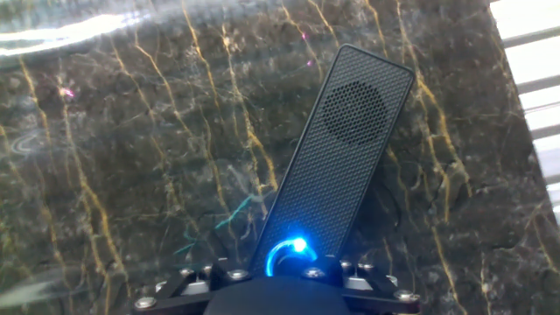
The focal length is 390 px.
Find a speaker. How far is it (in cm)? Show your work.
Position in the image: (368, 83)
Edges: (293, 156), (366, 187)
Span in the image = sqrt((366 - 293)^2 + (187 - 156)^2) = 79 px
Real span: about 5.5 cm
Depth = focal length * real span / span in the image = 390 * 5.5 / 79 = 27.2 cm
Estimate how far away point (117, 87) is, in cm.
33.5
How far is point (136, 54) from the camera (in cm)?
33.6
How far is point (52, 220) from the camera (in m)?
0.335
